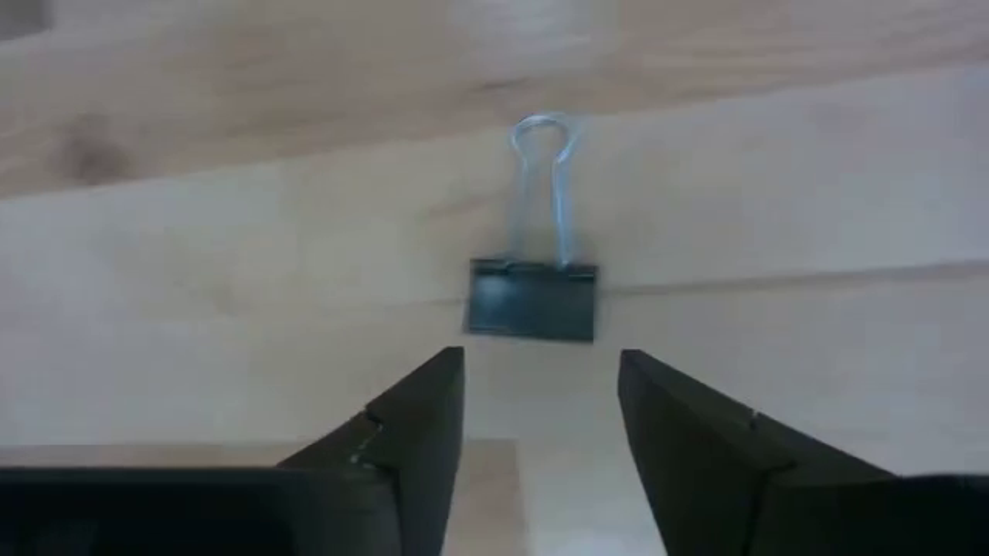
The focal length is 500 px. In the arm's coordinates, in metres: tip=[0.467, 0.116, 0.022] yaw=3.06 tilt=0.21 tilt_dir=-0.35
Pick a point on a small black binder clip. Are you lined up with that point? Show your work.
Small black binder clip: pixel (532, 297)
Spot straight below the gripper: (555, 324)
Offset right in the image ≈ -0.007 m
Offset up in the image ≈ 0.006 m
Image right, in the arm's axes = (cos(yaw), sin(yaw)) = (cos(3.06), sin(3.06)) = (-0.997, 0.082)
Image up, in the arm's axes = (-sin(yaw), cos(yaw)) = (-0.082, -0.997)
Move = offset right · image right + offset up · image up = -0.007 · (-0.997, 0.082) + 0.006 · (-0.082, -0.997) = (0.006, -0.007) m
Target = tip + move = (0.467, 0.116) + (0.006, -0.007) = (0.473, 0.109) m
Distance to move = √(0.006² + (-0.007)²) = 0.009 m
Lined up (within 0.02 m)? 0.009 < 0.02, so yes
